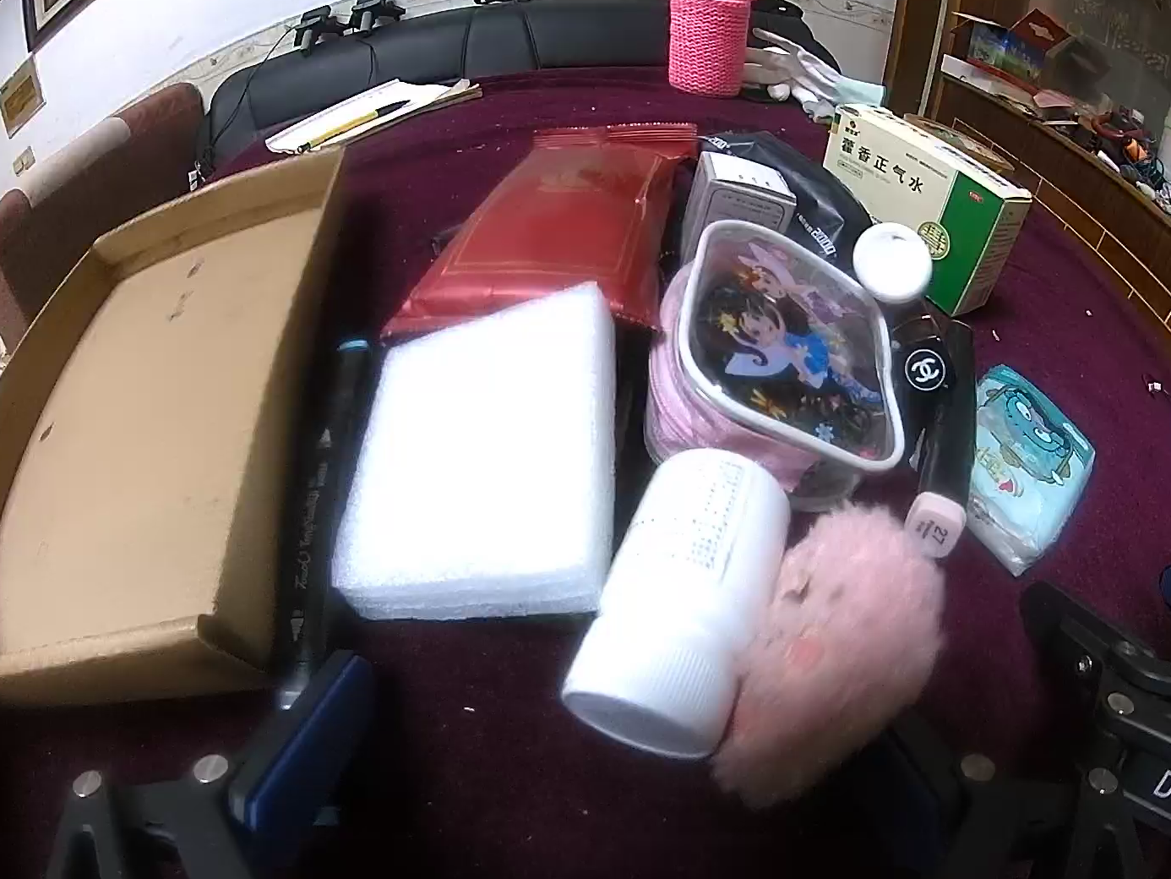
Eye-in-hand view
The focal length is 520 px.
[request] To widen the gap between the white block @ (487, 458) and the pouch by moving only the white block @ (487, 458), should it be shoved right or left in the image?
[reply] left
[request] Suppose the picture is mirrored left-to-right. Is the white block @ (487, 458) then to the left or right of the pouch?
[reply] right
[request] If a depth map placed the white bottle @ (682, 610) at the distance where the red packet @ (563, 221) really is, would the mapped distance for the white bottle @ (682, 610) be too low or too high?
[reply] too high
